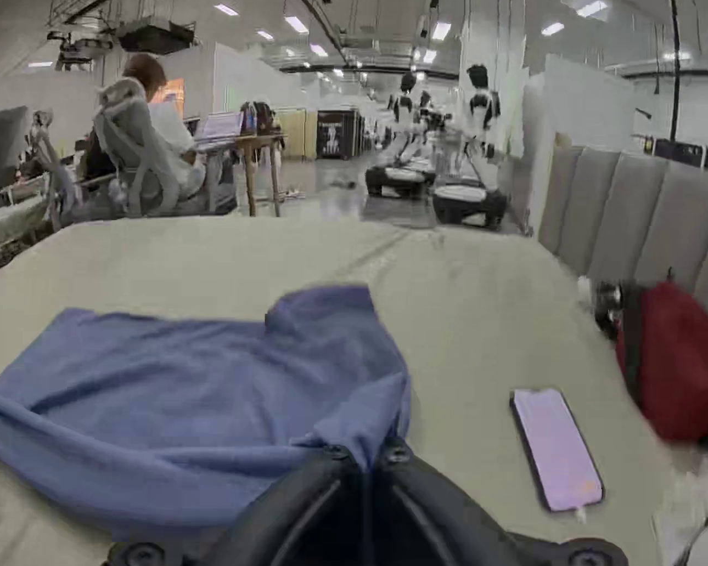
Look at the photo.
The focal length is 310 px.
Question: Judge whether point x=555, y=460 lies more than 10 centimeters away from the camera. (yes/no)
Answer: yes

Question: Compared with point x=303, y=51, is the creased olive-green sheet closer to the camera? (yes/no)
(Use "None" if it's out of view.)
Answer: None

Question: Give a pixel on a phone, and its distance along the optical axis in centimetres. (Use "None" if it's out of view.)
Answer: x=557, y=445, 27.1 centimeters

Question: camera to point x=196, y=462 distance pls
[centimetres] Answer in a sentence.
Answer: That's 24.2 centimeters.

